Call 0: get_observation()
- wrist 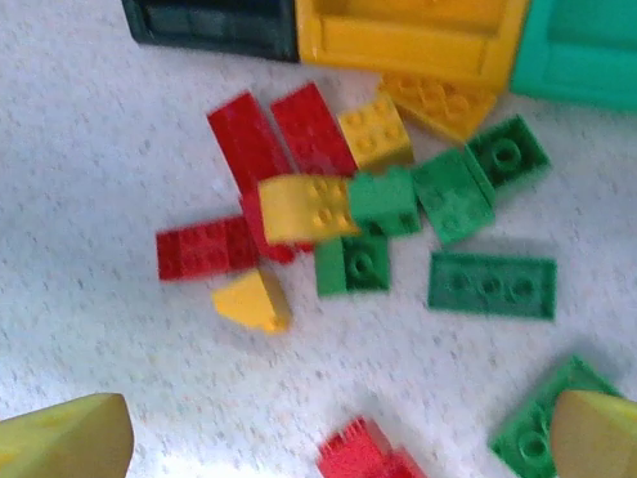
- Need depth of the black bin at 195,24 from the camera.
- about 31.3 centimetres
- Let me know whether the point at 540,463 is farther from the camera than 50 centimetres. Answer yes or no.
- no
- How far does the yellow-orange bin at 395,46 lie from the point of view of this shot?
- about 27.5 centimetres
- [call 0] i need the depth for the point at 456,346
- about 28.0 centimetres
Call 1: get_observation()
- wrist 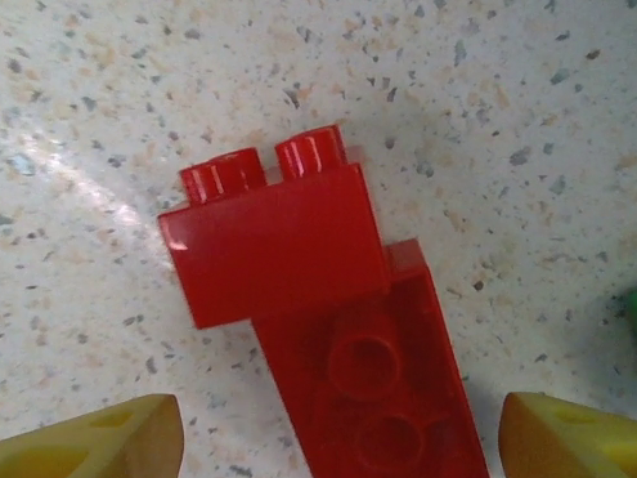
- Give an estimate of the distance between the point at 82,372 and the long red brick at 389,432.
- about 7.4 centimetres
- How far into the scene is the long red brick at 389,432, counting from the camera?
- about 9.3 centimetres
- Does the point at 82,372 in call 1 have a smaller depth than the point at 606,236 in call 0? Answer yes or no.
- yes
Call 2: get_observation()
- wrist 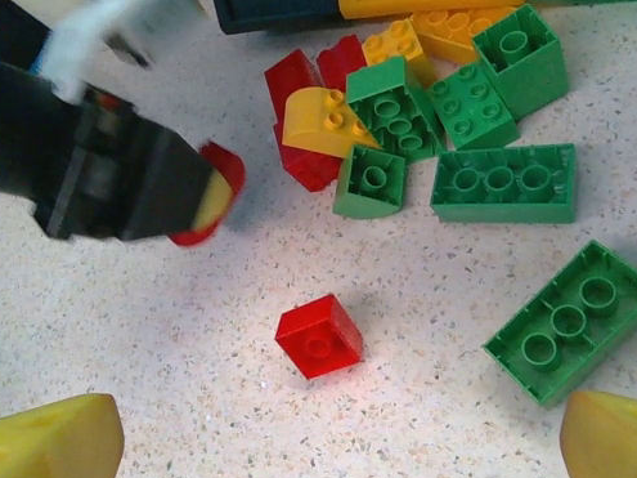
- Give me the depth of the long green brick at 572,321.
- about 20.4 centimetres
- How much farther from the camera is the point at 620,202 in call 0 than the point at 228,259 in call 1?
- 19.5 centimetres
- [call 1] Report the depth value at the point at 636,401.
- about 10.9 centimetres
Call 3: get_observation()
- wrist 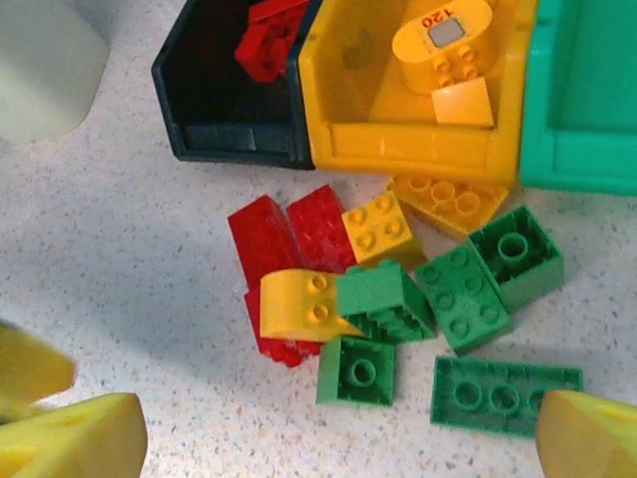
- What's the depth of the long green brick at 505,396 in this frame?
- about 22.5 centimetres
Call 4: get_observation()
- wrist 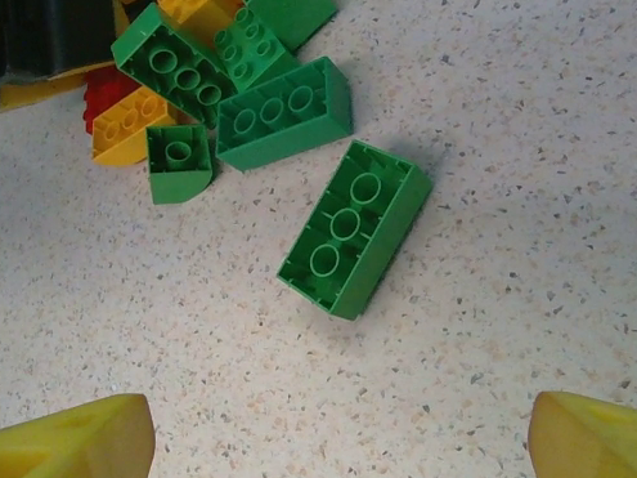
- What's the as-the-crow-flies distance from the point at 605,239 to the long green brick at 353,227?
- about 9.0 centimetres
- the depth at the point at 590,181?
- about 17.1 centimetres
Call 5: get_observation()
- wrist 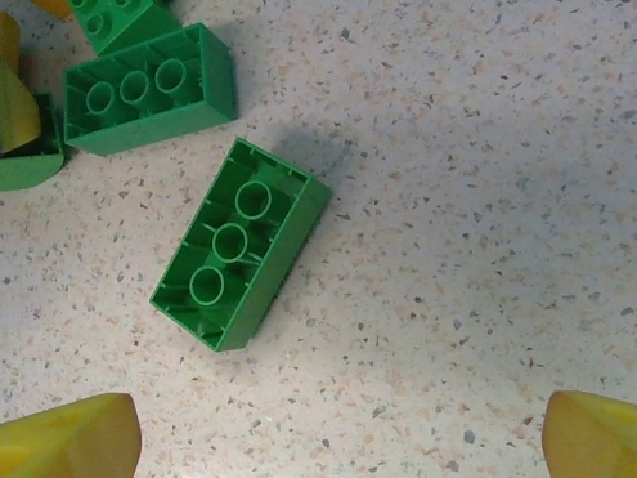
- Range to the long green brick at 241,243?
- about 17.3 centimetres
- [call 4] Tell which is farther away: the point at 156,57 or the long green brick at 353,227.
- the point at 156,57
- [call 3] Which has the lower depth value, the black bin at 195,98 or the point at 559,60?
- the point at 559,60
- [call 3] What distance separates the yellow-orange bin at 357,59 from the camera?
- about 31.8 centimetres
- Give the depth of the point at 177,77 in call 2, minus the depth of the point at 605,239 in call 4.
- 30.4 centimetres
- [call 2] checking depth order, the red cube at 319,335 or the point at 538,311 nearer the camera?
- the point at 538,311
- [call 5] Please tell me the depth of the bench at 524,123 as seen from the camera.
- about 15.9 centimetres
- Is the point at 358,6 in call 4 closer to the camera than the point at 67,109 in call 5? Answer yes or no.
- no
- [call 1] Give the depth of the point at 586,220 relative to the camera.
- about 10.0 centimetres
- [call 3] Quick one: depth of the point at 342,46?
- about 30.1 centimetres
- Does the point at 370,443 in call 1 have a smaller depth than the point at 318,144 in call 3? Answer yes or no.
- yes
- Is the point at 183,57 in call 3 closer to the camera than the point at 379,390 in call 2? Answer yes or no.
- no
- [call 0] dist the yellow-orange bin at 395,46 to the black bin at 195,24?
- about 12.8 centimetres
